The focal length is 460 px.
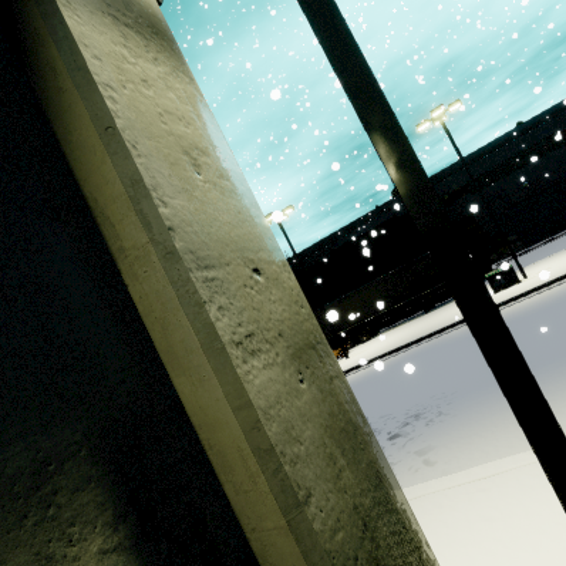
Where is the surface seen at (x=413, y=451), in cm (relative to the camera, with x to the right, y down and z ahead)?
(258, 336, 885)

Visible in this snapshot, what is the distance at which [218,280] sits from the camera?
164 cm

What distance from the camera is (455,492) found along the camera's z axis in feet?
19.6

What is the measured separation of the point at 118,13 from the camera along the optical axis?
6.58ft

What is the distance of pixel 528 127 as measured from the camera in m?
43.8

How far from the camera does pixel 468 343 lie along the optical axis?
640 inches

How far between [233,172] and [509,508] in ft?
16.5

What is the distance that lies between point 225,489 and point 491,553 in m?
4.30

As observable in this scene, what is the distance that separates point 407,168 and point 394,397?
40.4ft

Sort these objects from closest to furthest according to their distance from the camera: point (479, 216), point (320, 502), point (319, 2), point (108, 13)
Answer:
1. point (320, 502)
2. point (108, 13)
3. point (319, 2)
4. point (479, 216)

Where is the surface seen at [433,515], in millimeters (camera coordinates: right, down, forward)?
(1921, 2992, 5676)

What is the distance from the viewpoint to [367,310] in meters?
35.4

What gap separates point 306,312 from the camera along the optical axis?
2227 millimetres

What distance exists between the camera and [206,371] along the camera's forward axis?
144cm

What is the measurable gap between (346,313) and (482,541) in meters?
31.4

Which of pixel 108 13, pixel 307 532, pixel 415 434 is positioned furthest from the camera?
pixel 415 434

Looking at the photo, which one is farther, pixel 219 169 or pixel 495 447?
pixel 495 447

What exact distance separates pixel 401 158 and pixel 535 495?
4.56 meters

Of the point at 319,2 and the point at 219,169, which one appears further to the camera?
the point at 319,2

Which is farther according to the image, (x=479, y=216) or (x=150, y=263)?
(x=479, y=216)

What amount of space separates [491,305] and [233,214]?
1466 mm

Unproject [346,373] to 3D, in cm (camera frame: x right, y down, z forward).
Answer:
(320, 463, 2285)

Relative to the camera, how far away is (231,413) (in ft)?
4.66
